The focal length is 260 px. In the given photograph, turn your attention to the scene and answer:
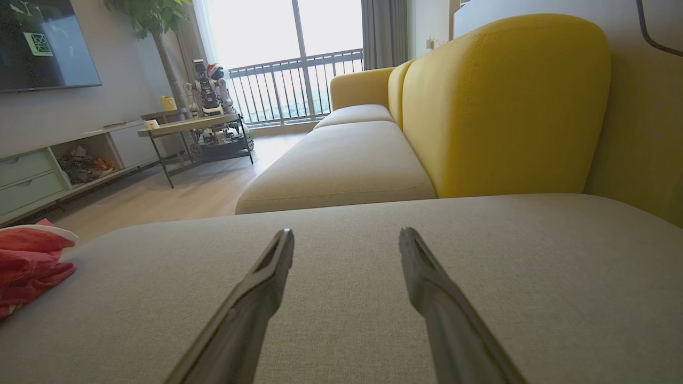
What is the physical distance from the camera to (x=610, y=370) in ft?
0.61

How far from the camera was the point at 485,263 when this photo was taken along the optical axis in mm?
309

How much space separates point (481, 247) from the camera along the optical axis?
33.6 centimetres

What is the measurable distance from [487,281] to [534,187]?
0.43m

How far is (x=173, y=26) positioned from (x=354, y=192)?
346.8 centimetres

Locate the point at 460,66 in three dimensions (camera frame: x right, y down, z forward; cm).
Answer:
(25.5, -31.5, 55.8)

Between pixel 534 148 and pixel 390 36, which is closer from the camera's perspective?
pixel 534 148

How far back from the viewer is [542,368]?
7.79 inches

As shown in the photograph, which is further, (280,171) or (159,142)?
(159,142)

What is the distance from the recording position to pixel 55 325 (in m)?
0.30

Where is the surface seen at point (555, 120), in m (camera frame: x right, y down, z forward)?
(0.437, -0.189, 0.526)

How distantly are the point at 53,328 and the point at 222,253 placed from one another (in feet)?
0.68

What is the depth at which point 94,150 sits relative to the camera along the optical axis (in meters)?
2.21

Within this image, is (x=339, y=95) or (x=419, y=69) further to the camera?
(x=339, y=95)

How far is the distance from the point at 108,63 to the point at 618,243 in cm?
373.2

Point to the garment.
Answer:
(29, 264)

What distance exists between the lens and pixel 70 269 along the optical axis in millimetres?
407

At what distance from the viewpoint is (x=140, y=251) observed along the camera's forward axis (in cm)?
44.3
